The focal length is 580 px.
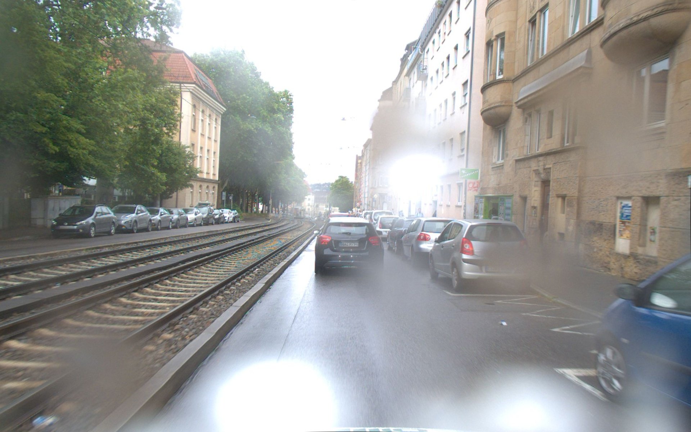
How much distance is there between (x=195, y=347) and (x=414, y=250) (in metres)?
11.8

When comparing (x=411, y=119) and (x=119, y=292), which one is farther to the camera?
(x=411, y=119)

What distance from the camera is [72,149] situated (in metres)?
23.9

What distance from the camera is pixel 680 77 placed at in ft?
39.4

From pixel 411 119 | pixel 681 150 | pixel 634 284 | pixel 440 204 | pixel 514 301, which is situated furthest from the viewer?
pixel 411 119

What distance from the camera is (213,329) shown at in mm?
6814

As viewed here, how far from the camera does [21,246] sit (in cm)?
2094

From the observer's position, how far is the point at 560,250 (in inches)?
695

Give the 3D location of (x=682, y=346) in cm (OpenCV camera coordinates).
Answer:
(232, 90, 407)

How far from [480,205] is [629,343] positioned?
23.1 m

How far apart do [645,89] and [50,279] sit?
14.0m

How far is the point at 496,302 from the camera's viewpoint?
11.2m

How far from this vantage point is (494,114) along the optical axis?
24614 mm

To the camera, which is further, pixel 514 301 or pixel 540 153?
pixel 540 153

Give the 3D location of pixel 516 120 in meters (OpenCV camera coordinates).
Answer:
(6.58, -3.47, 23.11)

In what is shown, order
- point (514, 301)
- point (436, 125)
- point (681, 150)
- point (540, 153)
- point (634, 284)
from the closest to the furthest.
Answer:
point (634, 284) < point (514, 301) < point (681, 150) < point (540, 153) < point (436, 125)

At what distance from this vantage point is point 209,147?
72033 mm

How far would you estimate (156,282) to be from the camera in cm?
1179

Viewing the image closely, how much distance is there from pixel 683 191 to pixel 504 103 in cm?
1271

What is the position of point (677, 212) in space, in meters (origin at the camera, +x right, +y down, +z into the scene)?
(6.66, 0.00, 11.86)

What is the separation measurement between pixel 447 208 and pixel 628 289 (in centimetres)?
3236

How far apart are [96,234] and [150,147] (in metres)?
18.3
